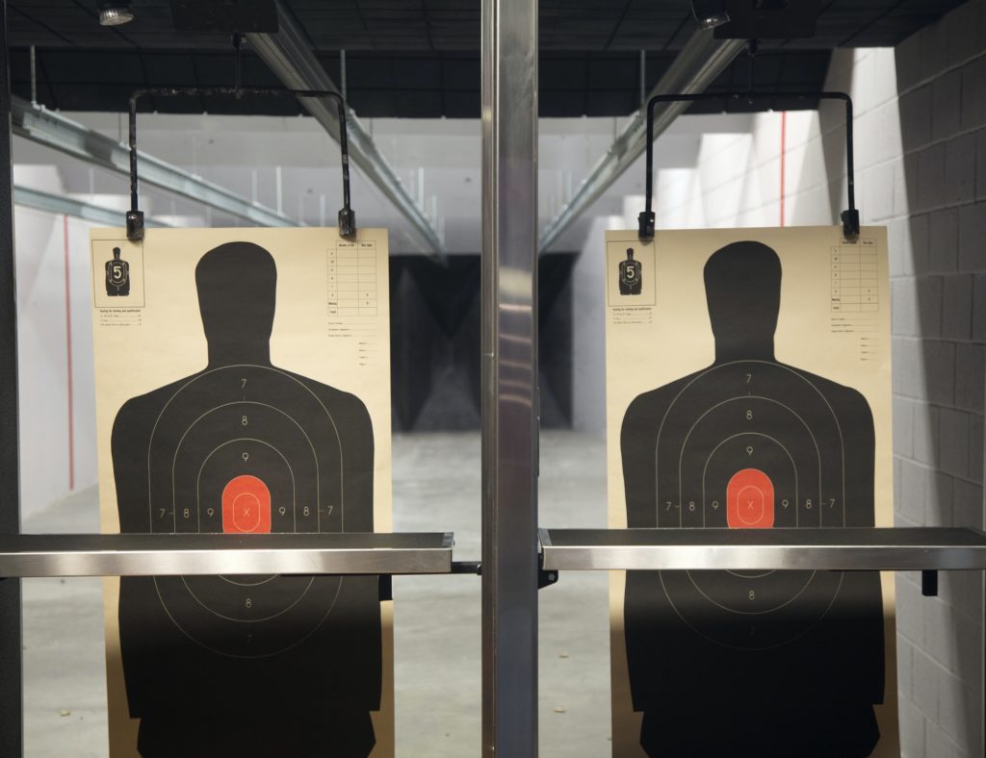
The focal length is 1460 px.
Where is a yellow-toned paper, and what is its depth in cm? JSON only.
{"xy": [245, 461], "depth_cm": 301.7}
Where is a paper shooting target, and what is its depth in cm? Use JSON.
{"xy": [749, 481], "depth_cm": 303.7}
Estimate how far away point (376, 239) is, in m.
2.966
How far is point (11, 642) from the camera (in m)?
2.998
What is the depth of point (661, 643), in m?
3.049
